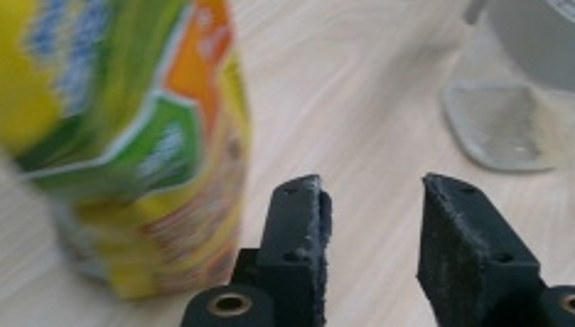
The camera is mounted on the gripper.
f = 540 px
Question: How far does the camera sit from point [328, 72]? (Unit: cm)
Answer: approximately 32.7 cm

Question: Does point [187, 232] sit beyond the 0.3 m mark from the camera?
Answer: no

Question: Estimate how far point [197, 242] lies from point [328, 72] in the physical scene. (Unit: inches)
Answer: approximately 7.2 in

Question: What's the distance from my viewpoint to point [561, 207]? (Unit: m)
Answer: approximately 0.286 m

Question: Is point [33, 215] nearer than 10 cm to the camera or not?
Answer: no

